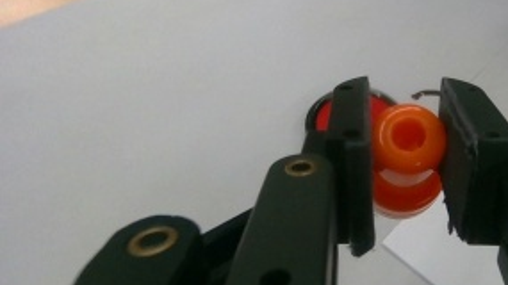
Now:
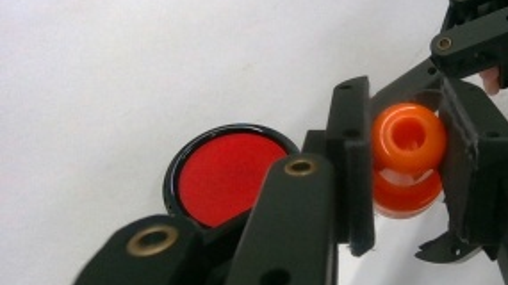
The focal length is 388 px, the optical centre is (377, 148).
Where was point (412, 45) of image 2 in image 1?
[494, 45]
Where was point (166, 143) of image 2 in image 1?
[303, 98]
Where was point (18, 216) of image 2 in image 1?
[206, 134]
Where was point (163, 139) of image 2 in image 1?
[300, 95]
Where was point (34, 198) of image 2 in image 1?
[215, 124]
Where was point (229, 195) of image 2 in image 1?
hidden
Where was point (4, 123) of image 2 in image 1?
[194, 73]
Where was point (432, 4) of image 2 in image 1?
out of view
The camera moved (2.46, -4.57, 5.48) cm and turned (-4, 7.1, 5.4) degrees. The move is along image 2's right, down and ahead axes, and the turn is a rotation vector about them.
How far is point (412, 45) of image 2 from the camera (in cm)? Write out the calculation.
Same point in image 1: (494, 45)
Lens distortion: small
Without the rotation = (494, 45) rotated by (4, -7.1, -5.4) degrees = (434, 10)
Disparity in y = 10 - 45 = -35 px
Pixels from centre = 10 - 148 = -138 px
Depth = (focal length * move down - pixels from centre * move ahead) / disparity = (388 * (-4.57) - (-138) * 5.48) / (-35) = (-1773.16 - (-756.24)) / (-35) = -1016.92 / (-35) = 29.1 cm
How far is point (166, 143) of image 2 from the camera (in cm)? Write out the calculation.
Same point in image 1: (303, 98)
Lens distortion: small
Without the rotation = (303, 98) rotated by (4, -7.1, -5.4) degrees = (245, 78)
Disparity in x = 245 - 166 = 79 px
Pixels from centre = 245 - 377 = -132 px
Depth = (focal length * move right - pixels from centre * move ahead) / disparity = (388 * 2.46 - (-132) * 5.48) / 79 = (954.48 - (-723.36)) / 79 = 1677.84 / 79 = 21.2 cm
